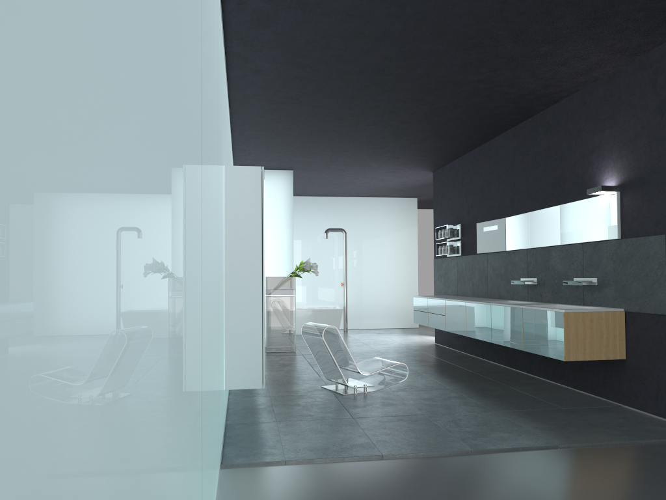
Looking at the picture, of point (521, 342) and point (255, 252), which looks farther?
point (521, 342)

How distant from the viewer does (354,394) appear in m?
7.16

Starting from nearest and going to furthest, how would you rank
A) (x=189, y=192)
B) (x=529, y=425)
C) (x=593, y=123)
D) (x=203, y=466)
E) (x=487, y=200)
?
(x=189, y=192), (x=203, y=466), (x=529, y=425), (x=593, y=123), (x=487, y=200)

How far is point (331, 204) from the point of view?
1636 cm

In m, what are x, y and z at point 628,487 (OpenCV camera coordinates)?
(2.05, 1.56, 3.99)

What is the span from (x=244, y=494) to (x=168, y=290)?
9.74 feet

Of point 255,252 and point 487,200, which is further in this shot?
point 487,200

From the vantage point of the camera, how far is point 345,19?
523 cm

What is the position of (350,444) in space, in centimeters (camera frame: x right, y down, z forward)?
(15, 158, 500)

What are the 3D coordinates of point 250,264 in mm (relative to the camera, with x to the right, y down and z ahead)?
(-825, 20, 5738)

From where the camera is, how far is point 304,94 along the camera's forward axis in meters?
7.35

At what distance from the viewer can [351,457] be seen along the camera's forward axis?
4669 mm

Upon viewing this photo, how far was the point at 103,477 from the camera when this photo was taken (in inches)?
28.8

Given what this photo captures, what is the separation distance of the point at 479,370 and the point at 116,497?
28.3ft

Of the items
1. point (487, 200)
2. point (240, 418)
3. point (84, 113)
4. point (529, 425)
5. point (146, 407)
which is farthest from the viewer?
point (487, 200)

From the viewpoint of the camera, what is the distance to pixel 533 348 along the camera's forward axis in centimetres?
693

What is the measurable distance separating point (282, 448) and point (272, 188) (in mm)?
8042

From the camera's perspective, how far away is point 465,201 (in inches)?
432

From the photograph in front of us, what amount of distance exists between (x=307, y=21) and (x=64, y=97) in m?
5.11

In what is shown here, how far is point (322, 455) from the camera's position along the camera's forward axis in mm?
4716

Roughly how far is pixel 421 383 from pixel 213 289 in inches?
196

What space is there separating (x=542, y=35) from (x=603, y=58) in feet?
3.47

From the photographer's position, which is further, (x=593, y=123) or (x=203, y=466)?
(x=593, y=123)
